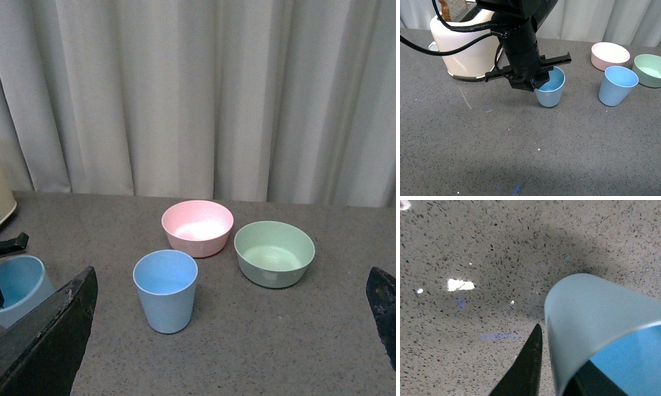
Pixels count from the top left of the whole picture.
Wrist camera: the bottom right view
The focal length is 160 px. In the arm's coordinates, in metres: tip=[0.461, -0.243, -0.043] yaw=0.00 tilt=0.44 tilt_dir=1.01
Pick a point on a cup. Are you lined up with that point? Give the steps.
Cup: at (591, 326)
Where the gripper would land: (526, 316)
Error right in the picture ≈ 0.008 m
Error up in the picture ≈ 0.016 m (measured parallel to the ground, though from here the point appears below the landing spot)
Picture right, in the arm's axes = (cos(yaw), sin(yaw)) = (cos(0.00), sin(0.00)) = (1.000, 0.000)
Picture up, in the arm's axes = (-sin(yaw), cos(yaw)) = (0.000, 1.000)
Move = error right * picture right + error up * picture up = 0.008 * (1.000, 0.000) + 0.016 * (0.000, 1.000) = (0.008, 0.016) m
Goal = tip + move = (0.461, -0.243) + (0.008, 0.016) = (0.469, -0.227) m
Length of the move = sqrt(0.008^2 + 0.016^2) = 0.018 m
Lined up (within 0.02 m)? 0.018 < 0.02, so yes
